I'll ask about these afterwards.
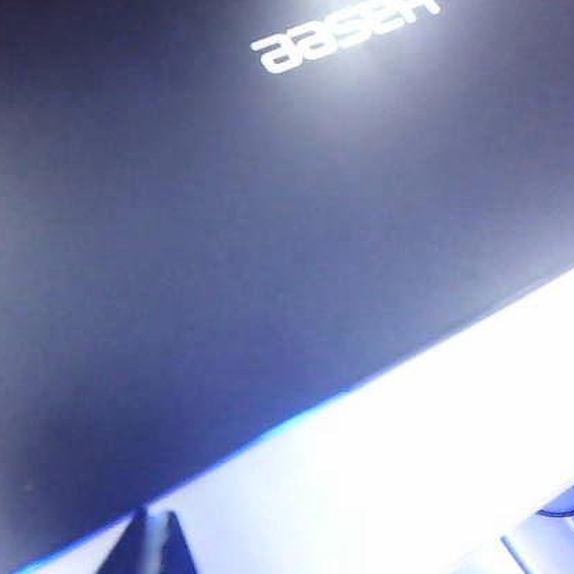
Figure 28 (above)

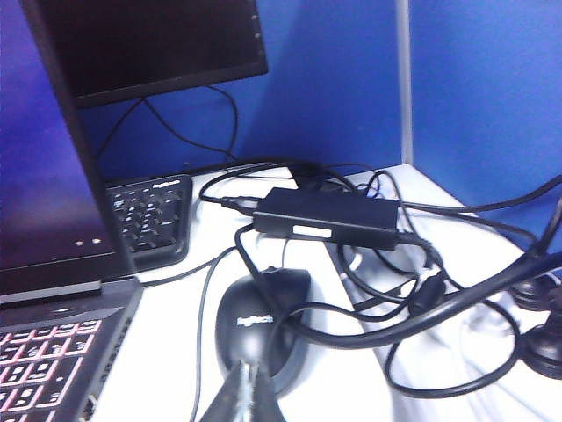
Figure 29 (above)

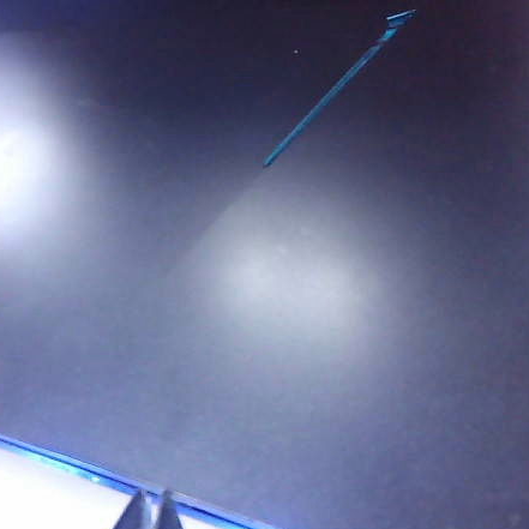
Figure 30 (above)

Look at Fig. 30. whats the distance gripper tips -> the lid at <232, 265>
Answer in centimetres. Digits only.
5.9
